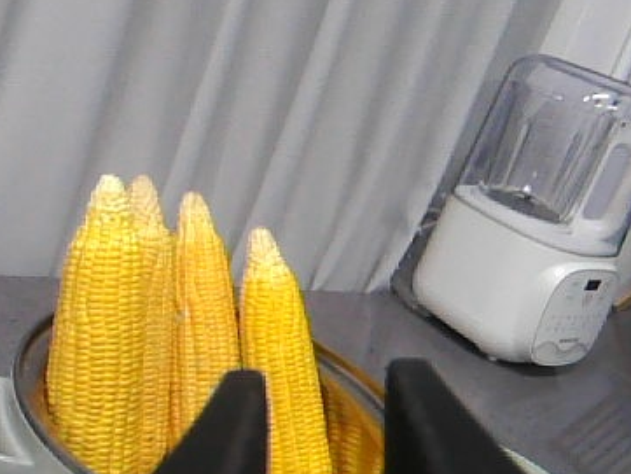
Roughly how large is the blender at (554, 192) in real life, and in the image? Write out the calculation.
Real span ≈ 36.6 cm
Edge pixels: (483, 351), (607, 77)
Span in pixels = √((607 - 483)² + (351 - 77)²) = 301 px
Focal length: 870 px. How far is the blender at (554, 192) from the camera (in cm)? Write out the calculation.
Distance = focal length × real span / span in pixels = 870 × 36.6 / 301 = 105.8 cm
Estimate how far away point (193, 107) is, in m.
0.87
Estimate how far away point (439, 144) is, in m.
1.10
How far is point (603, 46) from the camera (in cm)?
121.1
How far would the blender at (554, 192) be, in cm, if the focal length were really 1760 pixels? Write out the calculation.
Distance = focal length × real span / span in pixels = 1760 × 36.6 / 301 = 214.0 cm
